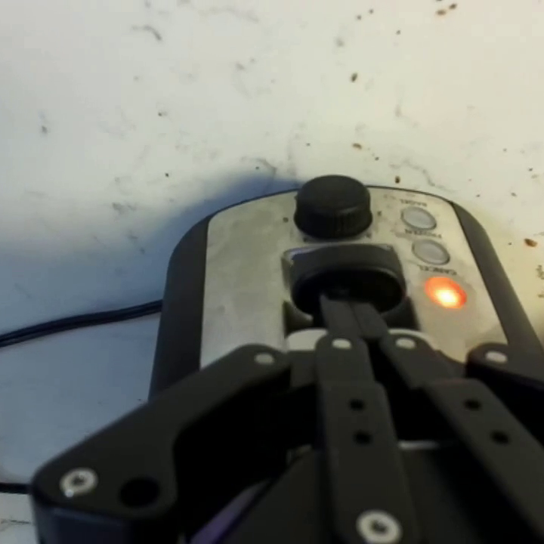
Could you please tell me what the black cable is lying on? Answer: The black cable is lying on a white, speckled surface.
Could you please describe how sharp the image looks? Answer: The image is somewhat soft and blurry, so the small lettering is hard to read.
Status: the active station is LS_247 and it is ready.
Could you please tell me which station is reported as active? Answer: The active station is LS_247.
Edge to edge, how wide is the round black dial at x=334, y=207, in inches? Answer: 1.0 inches
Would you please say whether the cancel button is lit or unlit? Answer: It is lit.
